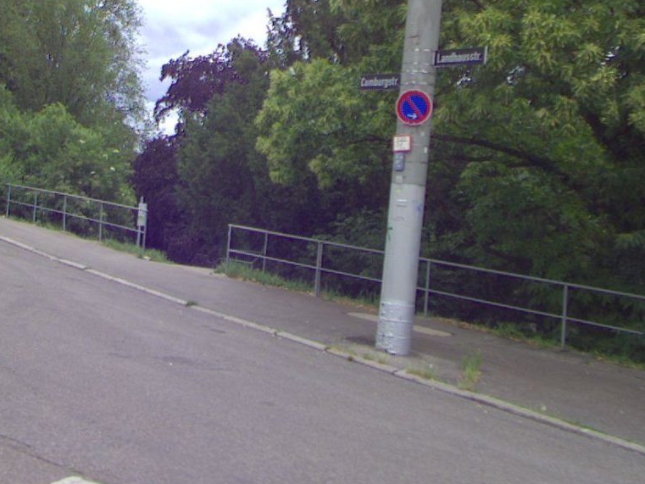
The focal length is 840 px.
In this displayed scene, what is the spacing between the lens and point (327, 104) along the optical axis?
13.1m

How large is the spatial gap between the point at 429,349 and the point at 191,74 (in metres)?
35.5

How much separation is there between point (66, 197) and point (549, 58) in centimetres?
1314

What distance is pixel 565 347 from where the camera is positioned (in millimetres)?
12551

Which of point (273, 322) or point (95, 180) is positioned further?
point (95, 180)

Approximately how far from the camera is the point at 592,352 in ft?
46.1

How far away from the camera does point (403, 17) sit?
12698 millimetres

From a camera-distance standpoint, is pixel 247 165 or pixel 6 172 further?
pixel 6 172

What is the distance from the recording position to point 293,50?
80.2 feet

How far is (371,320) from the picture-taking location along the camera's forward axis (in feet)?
42.4

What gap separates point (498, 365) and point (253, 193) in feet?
37.0

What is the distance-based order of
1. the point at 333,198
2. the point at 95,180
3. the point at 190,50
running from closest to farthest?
the point at 333,198 → the point at 95,180 → the point at 190,50

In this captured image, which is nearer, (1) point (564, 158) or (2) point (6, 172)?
(1) point (564, 158)

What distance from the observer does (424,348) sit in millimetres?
11342

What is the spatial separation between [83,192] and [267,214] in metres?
6.04

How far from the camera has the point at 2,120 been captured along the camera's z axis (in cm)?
2709

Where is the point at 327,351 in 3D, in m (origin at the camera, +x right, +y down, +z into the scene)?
(0.01, 1.27, 10.49)

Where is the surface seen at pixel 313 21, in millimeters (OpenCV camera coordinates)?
(-271, -5303, 20910)

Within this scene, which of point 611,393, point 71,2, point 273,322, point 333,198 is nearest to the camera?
point 611,393

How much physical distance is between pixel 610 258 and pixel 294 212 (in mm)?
7973

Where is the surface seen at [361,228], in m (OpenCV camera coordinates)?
(0.75, -0.29, 18.12)

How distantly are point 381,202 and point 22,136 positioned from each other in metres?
12.4

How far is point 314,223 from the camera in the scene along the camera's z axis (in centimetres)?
2105
